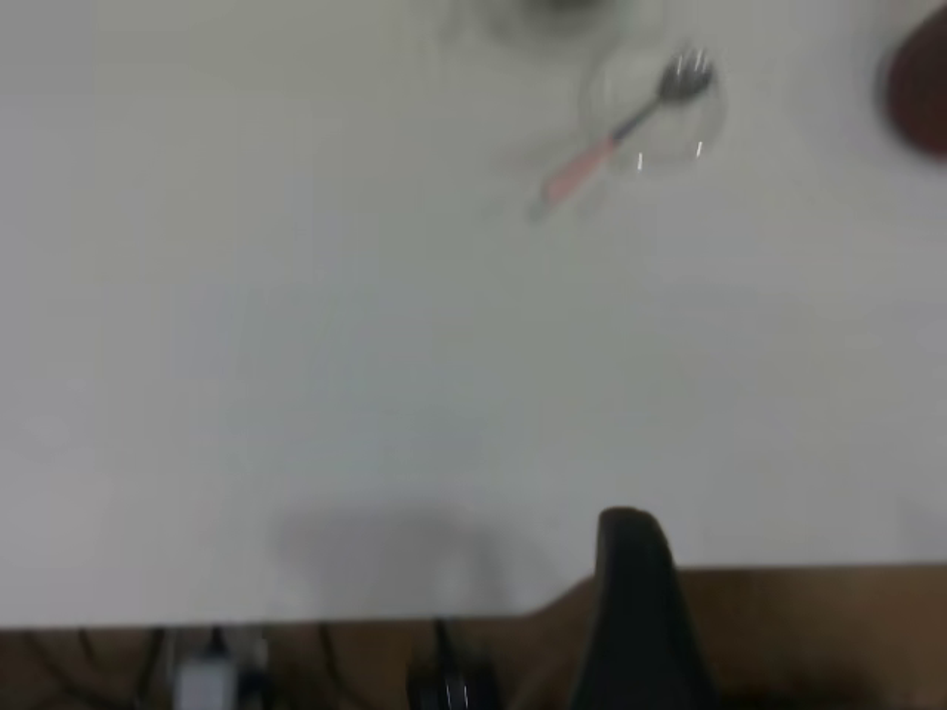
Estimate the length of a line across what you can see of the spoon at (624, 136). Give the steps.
Actual size ≈ 13.6 cm
Endpoints: (553, 206), (708, 55)
Apparent size = √((708 - 553)² + (206 - 55)²) = 216 px
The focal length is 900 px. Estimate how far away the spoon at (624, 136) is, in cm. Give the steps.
Distance = focal length · actual size / apparent size = 900 · 13.6 / 216 = 56.7 cm
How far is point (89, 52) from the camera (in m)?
0.56
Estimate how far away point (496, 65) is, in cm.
56.5
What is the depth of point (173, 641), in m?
1.44
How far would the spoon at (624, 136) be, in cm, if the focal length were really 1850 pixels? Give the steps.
Distance = focal length · actual size / apparent size = 1850 · 13.6 / 216 = 116.5 cm
